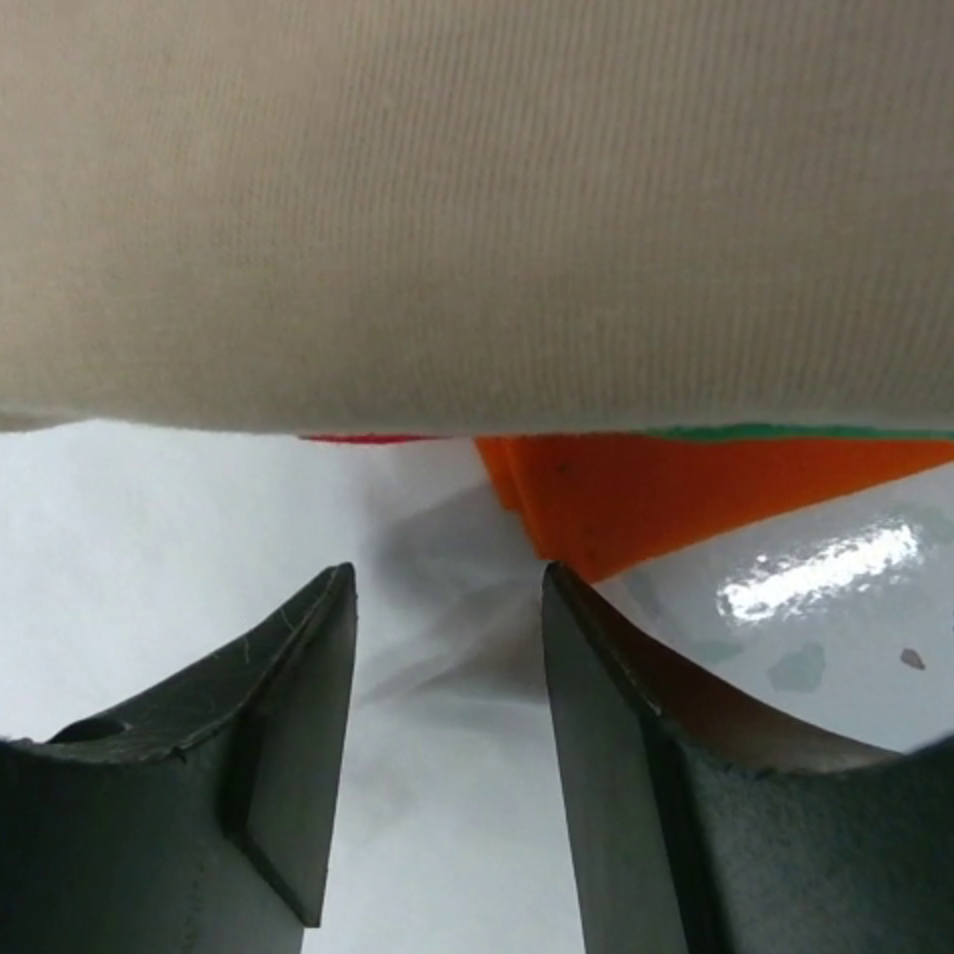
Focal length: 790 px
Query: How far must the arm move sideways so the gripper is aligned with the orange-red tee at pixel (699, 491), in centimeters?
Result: 4.2 centimeters right
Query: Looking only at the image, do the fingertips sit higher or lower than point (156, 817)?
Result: Higher
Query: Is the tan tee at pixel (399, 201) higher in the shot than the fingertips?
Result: Yes
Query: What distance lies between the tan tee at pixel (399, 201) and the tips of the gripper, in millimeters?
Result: About 103 millimeters
